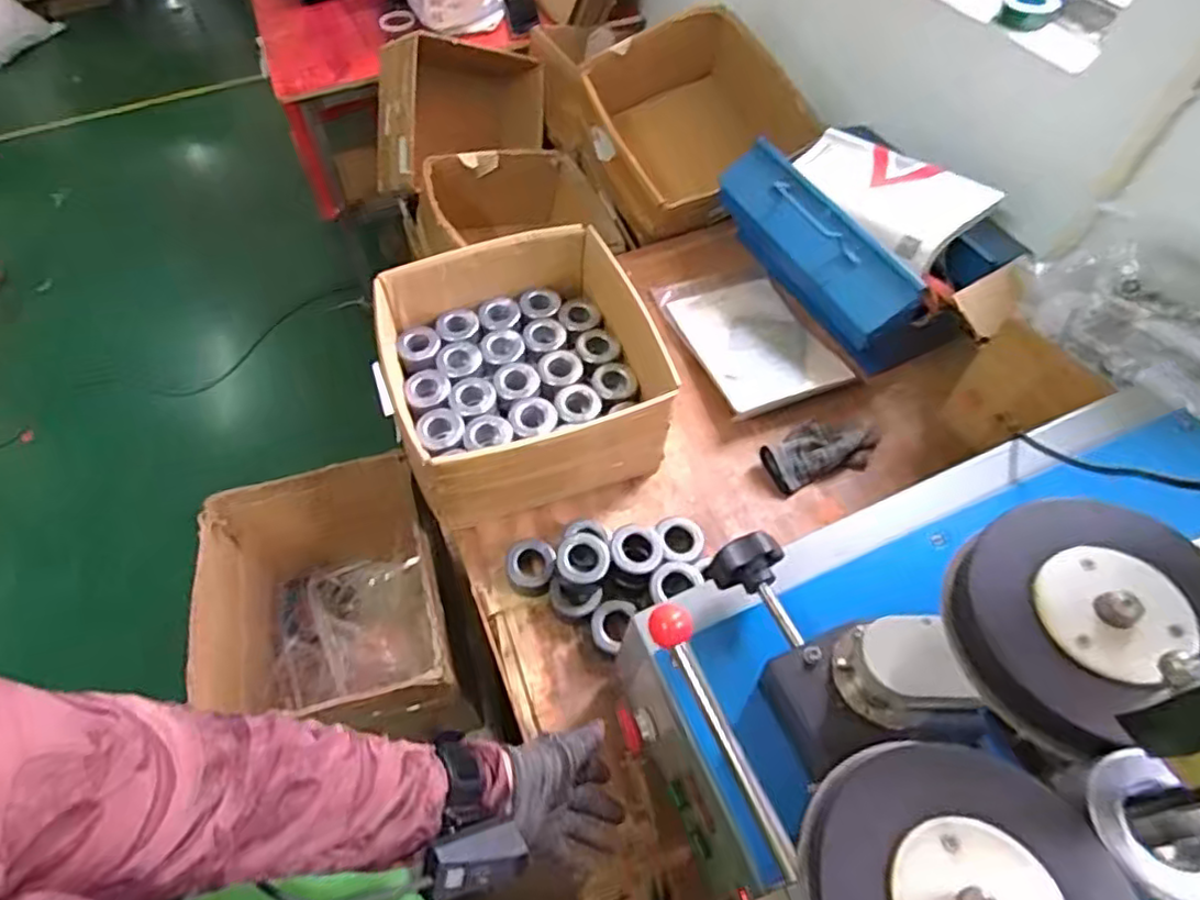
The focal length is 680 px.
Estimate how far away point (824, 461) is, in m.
0.89
